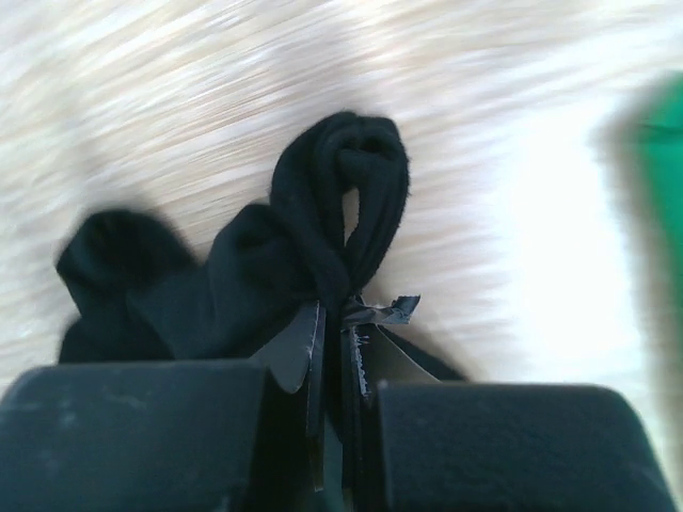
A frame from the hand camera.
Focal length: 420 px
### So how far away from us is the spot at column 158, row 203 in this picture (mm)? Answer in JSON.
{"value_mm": 192}

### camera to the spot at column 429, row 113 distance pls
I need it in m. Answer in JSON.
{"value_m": 0.162}

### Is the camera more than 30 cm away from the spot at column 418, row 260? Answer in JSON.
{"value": false}

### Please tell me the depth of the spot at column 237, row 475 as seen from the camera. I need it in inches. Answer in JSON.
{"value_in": 1.3}

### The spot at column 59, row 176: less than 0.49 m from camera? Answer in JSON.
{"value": true}

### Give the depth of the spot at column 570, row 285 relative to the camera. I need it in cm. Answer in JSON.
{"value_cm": 16.9}

